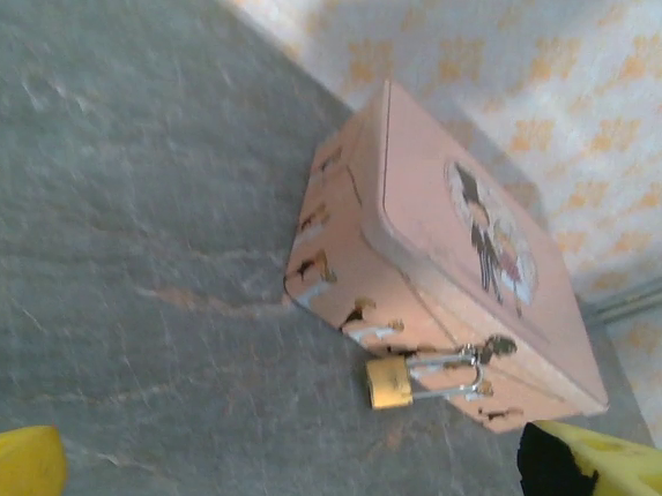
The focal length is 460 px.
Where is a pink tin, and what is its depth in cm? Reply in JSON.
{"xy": [414, 254], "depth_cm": 24.0}
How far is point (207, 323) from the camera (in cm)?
24.1
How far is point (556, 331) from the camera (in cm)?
32.3
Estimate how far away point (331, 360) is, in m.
0.29
